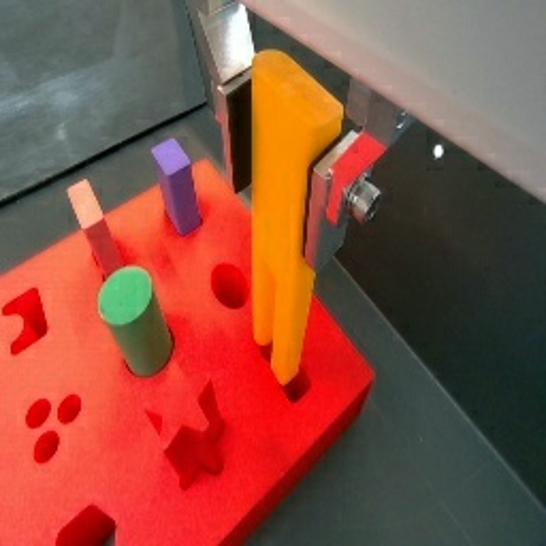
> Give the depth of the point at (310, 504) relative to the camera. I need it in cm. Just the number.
23.3
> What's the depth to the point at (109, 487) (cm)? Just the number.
19.4
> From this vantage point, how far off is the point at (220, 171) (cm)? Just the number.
40.5
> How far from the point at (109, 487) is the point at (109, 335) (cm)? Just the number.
8.0
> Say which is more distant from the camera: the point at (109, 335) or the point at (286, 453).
point at (109, 335)
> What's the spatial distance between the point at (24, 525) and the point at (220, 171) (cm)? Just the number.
30.7
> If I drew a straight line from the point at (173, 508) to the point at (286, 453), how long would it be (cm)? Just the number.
6.9
